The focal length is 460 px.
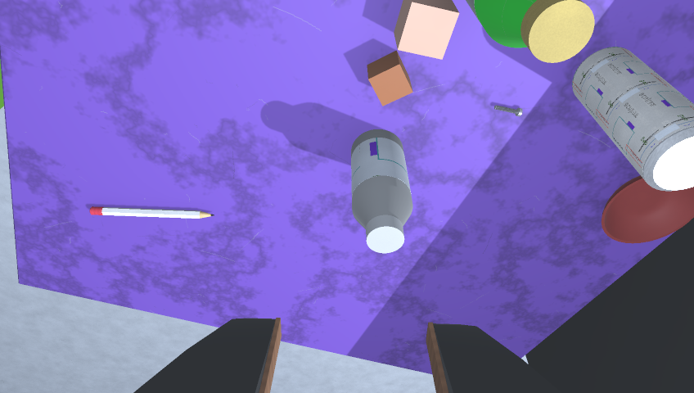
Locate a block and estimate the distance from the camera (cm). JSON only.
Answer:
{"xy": [389, 78], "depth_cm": 37.2}

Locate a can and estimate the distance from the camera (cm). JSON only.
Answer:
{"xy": [640, 115], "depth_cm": 31.5}

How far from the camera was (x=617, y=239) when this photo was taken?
49.9 cm

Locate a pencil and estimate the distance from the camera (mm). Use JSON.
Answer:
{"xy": [148, 212], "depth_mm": 494}

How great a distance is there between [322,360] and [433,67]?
196.9 cm

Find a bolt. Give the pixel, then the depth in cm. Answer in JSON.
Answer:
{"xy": [509, 110], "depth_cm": 41.7}

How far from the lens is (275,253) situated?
0.547 metres

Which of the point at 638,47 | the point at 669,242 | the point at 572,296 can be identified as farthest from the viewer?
the point at 669,242

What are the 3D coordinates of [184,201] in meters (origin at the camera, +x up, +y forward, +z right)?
(-0.006, 0.494, -0.176)

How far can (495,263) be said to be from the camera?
55.9 centimetres

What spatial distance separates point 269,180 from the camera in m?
0.476

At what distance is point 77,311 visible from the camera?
6.213 ft

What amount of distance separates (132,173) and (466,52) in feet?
1.141

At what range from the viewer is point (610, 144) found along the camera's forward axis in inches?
17.64

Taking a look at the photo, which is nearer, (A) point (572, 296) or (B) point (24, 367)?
(A) point (572, 296)

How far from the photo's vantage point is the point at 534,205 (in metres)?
0.499

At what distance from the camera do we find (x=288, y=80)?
404mm

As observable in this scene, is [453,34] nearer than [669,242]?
Yes

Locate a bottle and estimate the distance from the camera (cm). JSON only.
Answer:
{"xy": [380, 189], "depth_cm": 36.9}

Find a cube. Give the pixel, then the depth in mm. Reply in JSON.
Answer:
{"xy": [425, 26], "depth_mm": 337}

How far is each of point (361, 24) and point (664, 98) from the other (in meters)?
0.227

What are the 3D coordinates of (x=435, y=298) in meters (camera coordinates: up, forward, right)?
(-0.135, 0.603, 0.118)

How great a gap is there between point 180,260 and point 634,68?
19.79 inches
